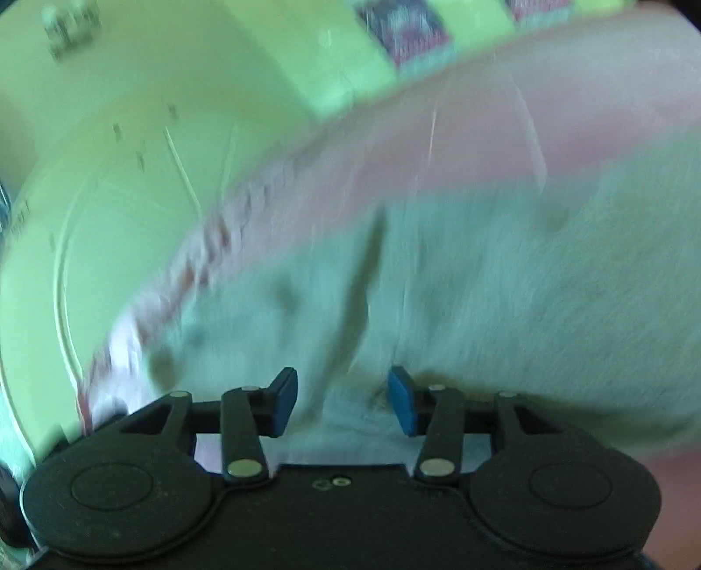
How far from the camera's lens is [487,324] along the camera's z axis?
0.181 m

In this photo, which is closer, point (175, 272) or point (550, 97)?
point (550, 97)

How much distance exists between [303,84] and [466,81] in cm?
150.2

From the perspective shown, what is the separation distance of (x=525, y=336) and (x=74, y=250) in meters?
1.083

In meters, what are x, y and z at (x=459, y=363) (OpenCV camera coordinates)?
(0.066, 0.037, 0.176)

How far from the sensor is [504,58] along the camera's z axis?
1.859ft

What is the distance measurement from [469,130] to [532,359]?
387 millimetres

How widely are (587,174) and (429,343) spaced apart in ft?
0.652

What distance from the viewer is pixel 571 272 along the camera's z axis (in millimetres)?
161

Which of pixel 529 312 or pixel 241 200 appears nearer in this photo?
pixel 529 312

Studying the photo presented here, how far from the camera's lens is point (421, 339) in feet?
0.674

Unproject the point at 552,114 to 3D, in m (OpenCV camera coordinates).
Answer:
(0.265, -0.233, 0.302)

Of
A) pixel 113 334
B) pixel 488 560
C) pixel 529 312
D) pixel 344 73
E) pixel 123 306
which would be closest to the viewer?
pixel 488 560

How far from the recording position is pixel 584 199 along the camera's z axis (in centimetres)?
18.7

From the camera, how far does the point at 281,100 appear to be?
161.3 centimetres

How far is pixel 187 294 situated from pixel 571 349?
67.6 centimetres

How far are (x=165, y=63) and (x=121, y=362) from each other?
1.316 m

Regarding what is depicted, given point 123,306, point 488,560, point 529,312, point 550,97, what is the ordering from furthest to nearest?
1. point 123,306
2. point 550,97
3. point 529,312
4. point 488,560

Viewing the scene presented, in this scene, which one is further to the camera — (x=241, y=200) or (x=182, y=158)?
(x=182, y=158)

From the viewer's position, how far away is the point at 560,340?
14.2 cm

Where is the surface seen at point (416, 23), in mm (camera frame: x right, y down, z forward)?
(386, -1453, 1238)

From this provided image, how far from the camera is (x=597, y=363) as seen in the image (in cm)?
11.9

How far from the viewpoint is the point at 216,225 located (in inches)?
31.48
